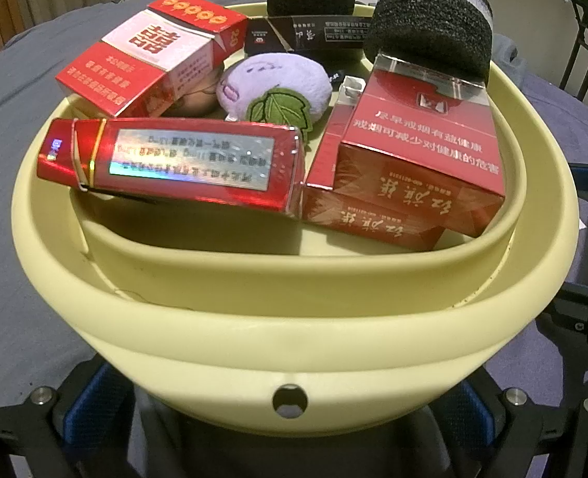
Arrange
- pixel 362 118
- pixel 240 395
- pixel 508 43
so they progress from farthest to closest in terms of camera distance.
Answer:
pixel 508 43
pixel 362 118
pixel 240 395

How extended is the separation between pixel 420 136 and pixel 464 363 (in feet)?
0.196

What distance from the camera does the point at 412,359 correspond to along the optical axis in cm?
5.5

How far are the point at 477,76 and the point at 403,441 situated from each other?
0.435ft

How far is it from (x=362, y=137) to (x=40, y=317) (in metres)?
0.140

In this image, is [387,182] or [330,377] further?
[387,182]

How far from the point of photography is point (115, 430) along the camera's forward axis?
2.81 inches

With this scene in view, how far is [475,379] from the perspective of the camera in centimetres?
7.3

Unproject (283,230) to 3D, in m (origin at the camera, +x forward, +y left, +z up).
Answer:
(0.106, 0.004, 0.003)

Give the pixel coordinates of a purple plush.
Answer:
(277, 87)

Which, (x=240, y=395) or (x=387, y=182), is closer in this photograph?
(x=240, y=395)

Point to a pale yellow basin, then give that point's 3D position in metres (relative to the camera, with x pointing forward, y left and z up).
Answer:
[292, 352], at (0.054, 0.000, -0.020)

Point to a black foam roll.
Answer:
[433, 30]

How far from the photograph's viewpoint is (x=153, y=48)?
9.6cm

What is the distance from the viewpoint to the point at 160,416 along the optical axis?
0.080 meters

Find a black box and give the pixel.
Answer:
(308, 33)

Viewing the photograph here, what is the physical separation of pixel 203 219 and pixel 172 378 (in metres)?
0.059

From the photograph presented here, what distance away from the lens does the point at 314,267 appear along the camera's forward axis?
7.0 centimetres

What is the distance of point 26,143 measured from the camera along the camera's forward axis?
17.2cm

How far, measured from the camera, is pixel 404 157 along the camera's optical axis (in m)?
0.078

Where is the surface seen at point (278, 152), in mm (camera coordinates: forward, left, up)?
(72, 3, 20)
